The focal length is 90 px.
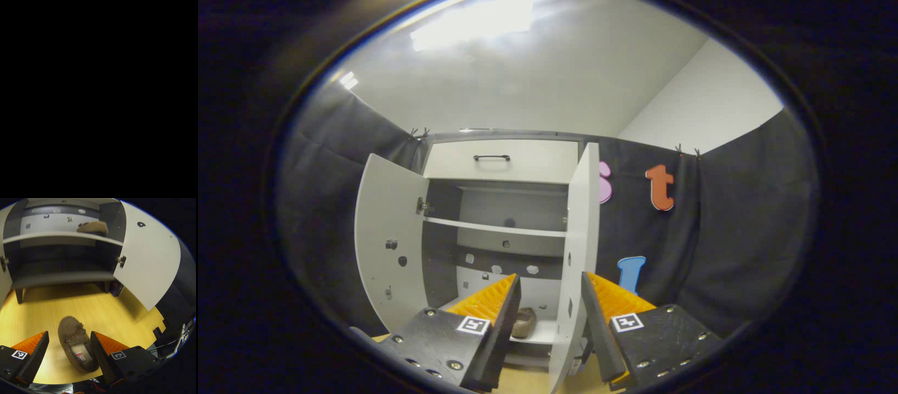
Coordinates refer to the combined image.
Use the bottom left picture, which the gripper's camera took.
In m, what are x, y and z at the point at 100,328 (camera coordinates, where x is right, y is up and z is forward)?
(0.018, -0.141, 0.319)

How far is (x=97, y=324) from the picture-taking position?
329mm

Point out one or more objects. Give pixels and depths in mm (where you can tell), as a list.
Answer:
- pale shelf [48,237]: 358 mm
- brown shoe [75,343]
- yellow wooden floor [86,304]: 397 mm

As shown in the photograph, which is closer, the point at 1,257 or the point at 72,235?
the point at 1,257

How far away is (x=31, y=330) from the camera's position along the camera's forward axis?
21.4cm

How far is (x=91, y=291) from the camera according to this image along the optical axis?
0.482m

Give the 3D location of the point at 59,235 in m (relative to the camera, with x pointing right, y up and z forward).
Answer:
(-0.099, 0.223, 0.194)

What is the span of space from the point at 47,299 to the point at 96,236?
1.213 ft

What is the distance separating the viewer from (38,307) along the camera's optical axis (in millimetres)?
299

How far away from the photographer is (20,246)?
0.932 feet

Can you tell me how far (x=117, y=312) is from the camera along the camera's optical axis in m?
0.411

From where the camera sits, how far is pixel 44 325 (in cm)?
25.1

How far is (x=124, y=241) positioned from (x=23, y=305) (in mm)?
559

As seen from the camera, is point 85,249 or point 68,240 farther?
point 85,249

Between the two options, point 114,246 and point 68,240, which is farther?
point 68,240

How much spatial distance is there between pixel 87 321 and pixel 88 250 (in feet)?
1.845

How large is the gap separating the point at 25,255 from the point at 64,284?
1.123 ft

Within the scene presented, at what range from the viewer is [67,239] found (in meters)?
0.437
